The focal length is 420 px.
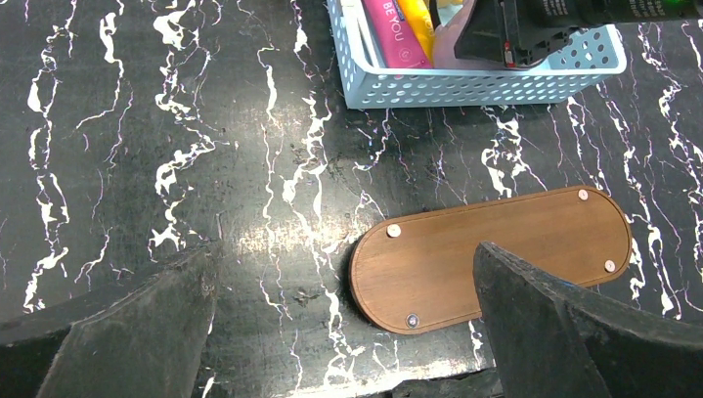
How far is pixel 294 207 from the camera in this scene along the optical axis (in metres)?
0.384

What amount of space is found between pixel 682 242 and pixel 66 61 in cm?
67.5

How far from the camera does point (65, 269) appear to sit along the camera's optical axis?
1.064 ft

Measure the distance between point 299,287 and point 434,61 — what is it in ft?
0.888

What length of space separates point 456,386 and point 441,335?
0.147 ft

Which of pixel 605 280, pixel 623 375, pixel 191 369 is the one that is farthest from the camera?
pixel 605 280

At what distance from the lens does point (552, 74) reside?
1.316ft

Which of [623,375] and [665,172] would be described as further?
[665,172]

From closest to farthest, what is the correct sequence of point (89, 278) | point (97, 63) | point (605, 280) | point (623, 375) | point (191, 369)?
point (623, 375), point (191, 369), point (89, 278), point (97, 63), point (605, 280)

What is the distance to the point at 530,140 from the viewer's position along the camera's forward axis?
0.474 m

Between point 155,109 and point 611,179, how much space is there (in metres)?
0.495

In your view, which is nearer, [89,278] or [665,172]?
[89,278]

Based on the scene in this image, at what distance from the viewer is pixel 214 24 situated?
1.357 ft

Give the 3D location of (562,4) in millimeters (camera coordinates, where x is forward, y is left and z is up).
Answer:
(277, -140, 129)

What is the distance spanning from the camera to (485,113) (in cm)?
46.8

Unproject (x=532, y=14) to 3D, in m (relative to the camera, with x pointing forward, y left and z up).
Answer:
(0.299, -0.129, 0.132)

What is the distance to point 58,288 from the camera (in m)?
0.319

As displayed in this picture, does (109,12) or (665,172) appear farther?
(665,172)

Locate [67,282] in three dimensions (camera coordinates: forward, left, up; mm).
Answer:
(322, 218, -64)

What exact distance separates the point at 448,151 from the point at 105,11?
35.7 centimetres

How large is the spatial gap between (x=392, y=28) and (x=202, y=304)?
1.260 feet

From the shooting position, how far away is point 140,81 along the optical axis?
380 millimetres

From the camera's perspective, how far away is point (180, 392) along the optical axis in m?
0.114
